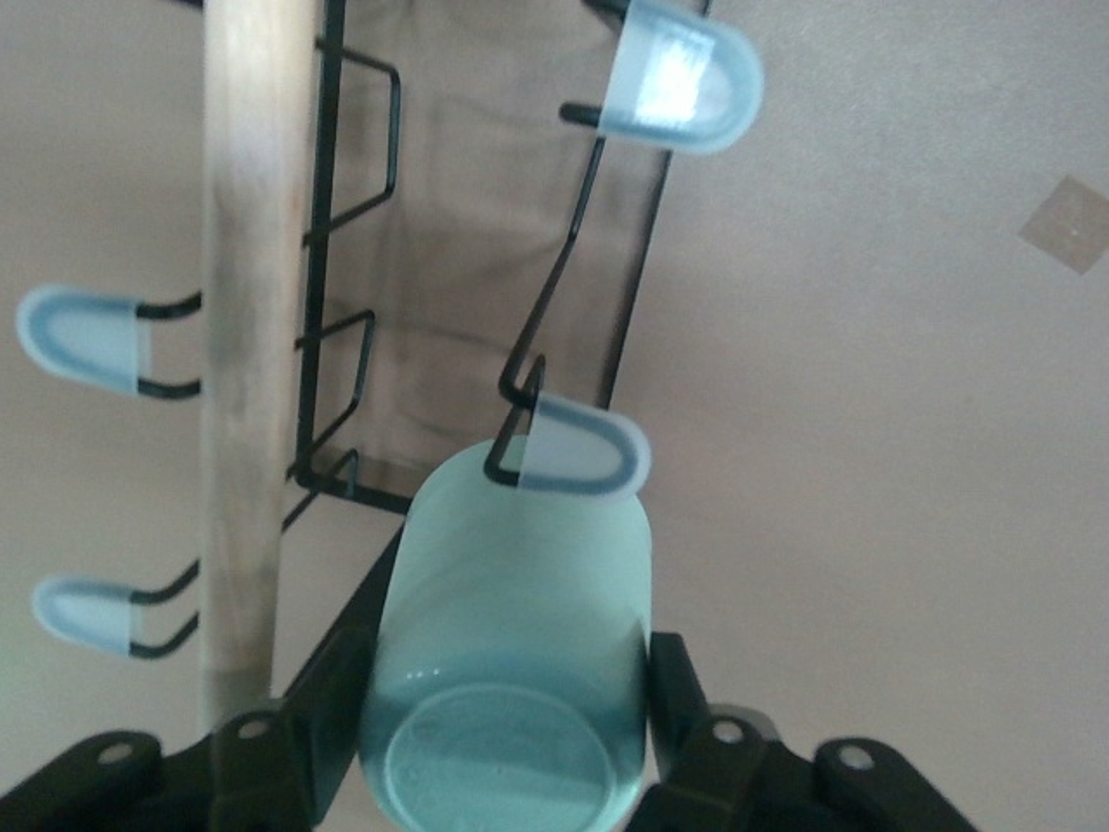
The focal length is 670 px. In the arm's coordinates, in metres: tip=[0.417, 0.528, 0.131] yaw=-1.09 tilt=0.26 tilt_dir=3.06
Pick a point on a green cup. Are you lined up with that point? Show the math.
Green cup: pixel (506, 645)
Going straight down, the gripper lands at: (514, 662)
Error right in the image ~ 0.005 m
Error up in the image ~ 0.028 m
Image right, in the arm's axes = (cos(yaw), sin(yaw)) = (cos(-1.09), sin(-1.09)) = (0.462, -0.887)
Image up, in the arm's axes = (-sin(yaw), cos(yaw)) = (0.887, 0.462)
Move = error right * image right + error up * image up = 0.005 * (0.462, -0.887) + 0.028 * (0.887, 0.462) = (0.027, 0.009) m
Target = tip + move = (0.417, 0.528) + (0.027, 0.009) = (0.444, 0.537) m
Length of the move = sqrt(0.027**2 + 0.009**2) = 0.028 m
Lined up (within 0.02 m)? 0.028 >= 0.02, so no
